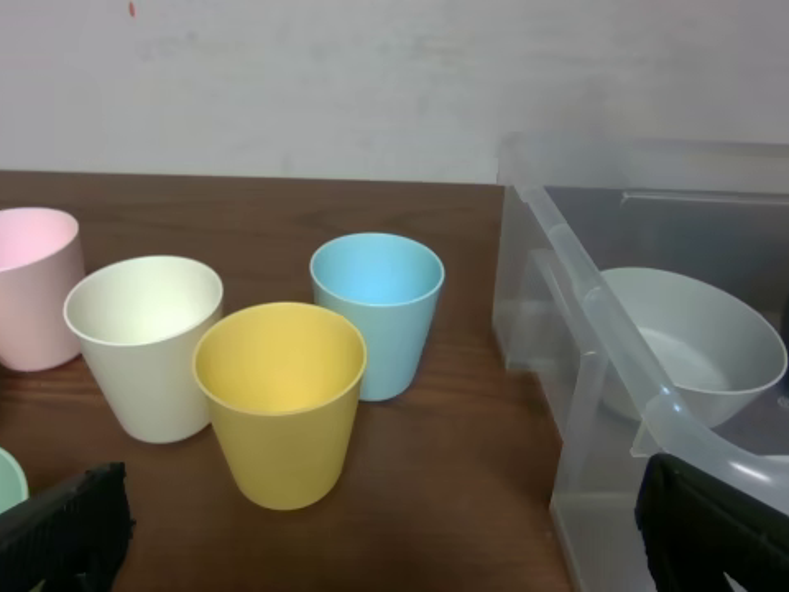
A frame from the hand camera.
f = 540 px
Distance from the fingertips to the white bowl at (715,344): 33cm.
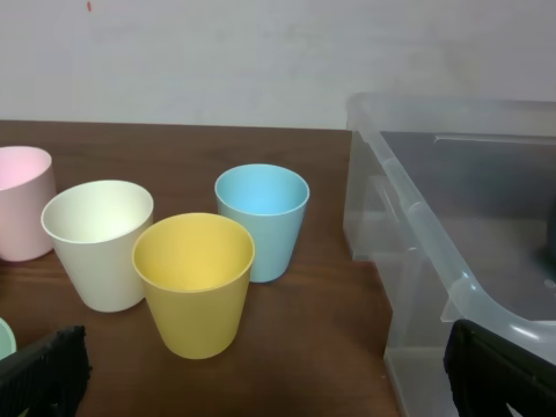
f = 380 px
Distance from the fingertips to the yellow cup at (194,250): 19cm.
